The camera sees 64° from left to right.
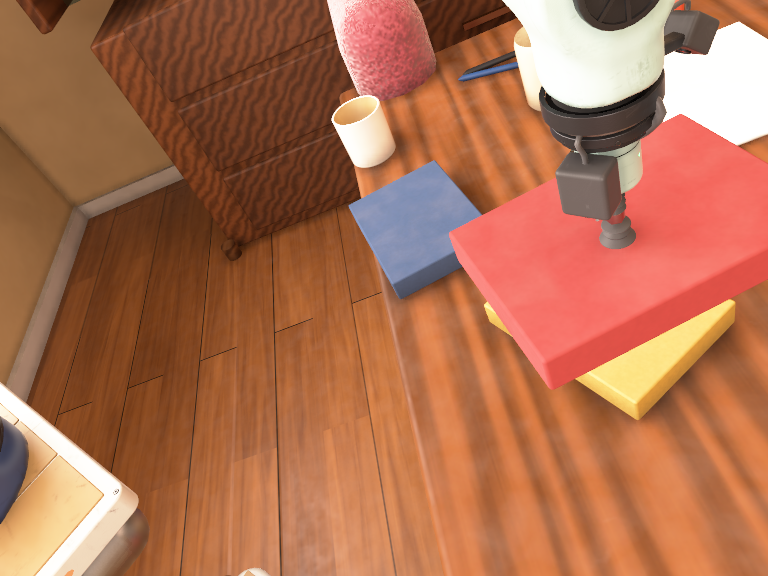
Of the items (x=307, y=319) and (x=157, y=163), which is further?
(x=157, y=163)

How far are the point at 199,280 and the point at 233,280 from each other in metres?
0.171

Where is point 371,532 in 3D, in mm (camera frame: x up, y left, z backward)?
(-578, 30, -1461)

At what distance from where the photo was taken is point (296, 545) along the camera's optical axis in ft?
4.942

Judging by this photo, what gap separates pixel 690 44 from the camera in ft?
1.274

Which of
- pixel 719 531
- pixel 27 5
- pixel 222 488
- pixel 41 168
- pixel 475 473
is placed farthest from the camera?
pixel 41 168

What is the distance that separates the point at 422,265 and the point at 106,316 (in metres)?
2.004

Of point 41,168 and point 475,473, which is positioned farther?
point 41,168

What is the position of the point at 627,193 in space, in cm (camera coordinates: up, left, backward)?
(7.2, -18.6, -47.3)

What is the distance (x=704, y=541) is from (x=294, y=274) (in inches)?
71.39

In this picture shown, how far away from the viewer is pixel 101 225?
118.96 inches

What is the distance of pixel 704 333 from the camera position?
629 millimetres

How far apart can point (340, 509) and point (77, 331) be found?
150.9 centimetres

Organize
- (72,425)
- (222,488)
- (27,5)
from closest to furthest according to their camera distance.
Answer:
1. (222,488)
2. (27,5)
3. (72,425)

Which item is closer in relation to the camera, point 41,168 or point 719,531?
point 719,531

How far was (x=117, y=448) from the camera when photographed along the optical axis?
1.948 meters

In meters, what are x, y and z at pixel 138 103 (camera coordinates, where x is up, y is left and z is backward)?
(0.602, 0.801, -2.017)

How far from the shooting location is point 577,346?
1.304ft

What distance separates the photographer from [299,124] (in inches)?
84.04

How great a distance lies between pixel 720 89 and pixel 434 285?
519mm

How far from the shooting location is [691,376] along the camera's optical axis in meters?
0.640

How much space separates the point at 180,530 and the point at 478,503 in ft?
4.215

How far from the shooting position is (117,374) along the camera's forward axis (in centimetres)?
219.8
